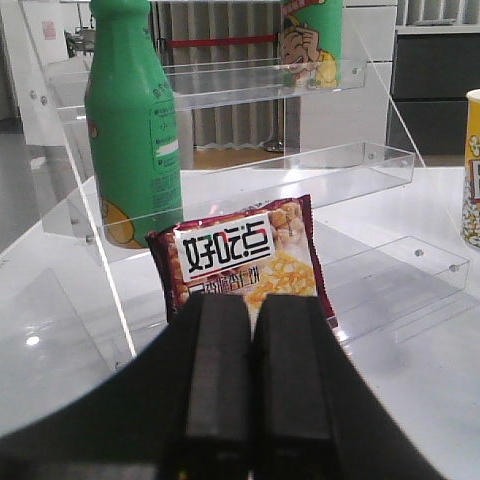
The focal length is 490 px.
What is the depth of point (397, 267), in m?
0.559
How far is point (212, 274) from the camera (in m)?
0.359
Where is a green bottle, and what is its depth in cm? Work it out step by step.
Location: (130, 112)
Opposite edges: (88, 126), (175, 118)
Size in pixels = √((175 − 88)² + (126 − 118)²) = 87 px
Physical size ≈ 6.4 cm
Distance from the camera = focal length × physical size / size in pixels = 490 × 6.4 / 87 = 36.0 cm
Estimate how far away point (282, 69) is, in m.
0.505
